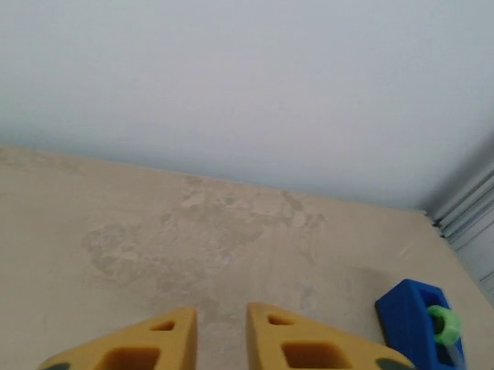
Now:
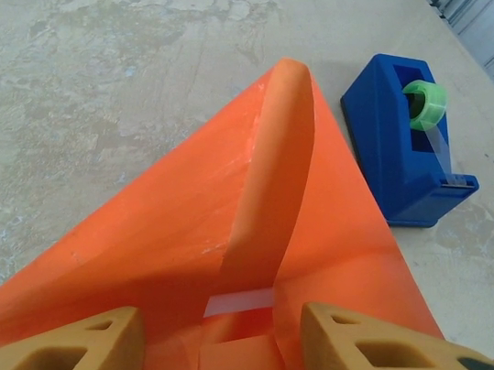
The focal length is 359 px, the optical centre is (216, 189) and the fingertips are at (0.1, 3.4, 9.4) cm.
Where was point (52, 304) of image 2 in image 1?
out of view
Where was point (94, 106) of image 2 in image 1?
[203, 286]
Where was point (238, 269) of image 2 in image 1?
out of view
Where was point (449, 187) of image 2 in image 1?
out of view
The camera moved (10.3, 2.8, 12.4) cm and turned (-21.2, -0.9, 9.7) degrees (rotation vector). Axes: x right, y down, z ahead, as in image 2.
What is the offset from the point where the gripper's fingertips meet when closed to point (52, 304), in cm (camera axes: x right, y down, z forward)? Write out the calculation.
Same point in image 1: out of view, so can't triangulate
Depth ~ 8.3 cm
Right of the camera = (x - centre x) * depth / focal length = (52 - 216) * 8.3 / 359 = -3.8 cm
Down from the camera = (y - centre y) * depth / focal length = (304 - 189) * 8.3 / 359 = 2.7 cm
From the fingertips = (right, down, depth) - fingertips = (-3.8, 2.7, 8.3) - (0.1, 3.4, 9.4) = (-3.9, -0.7, -1.1) cm
Would closing now pinch that exact spot? maybe
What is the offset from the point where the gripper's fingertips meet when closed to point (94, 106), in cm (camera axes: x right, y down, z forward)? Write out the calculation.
Same point in image 1: (203, 286)
Lens distortion: small
Without the rotation = (203, 286) rotated by (21.2, 0.9, -9.7) degrees = (214, 152)
Disparity in x = 214 - 94 = 120 px
Pixels from centre = 214 - 216 = -2 px
Depth = (focal length * move right - pixels from centre * move ahead) / disparity = (359 * 10.3 - (-2) * 12.4) / 120 = (3697.7 - (-24.8)) / 120 = 3722.5 / 120 = 31.0 cm
Right of the camera = (x - centre x) * depth / focal length = (94 - 216) * 31.0 / 359 = -10.5 cm
Down from the camera = (y - centre y) * depth / focal length = (106 - 189) * 31.0 / 359 = -7.2 cm
From the fingertips = (right, down, depth) - fingertips = (-10.5, -7.2, 31.0) - (0.1, 3.4, 9.4) = (-10.6, -10.6, 21.6) cm
Would closing now pinch that exact spot? no
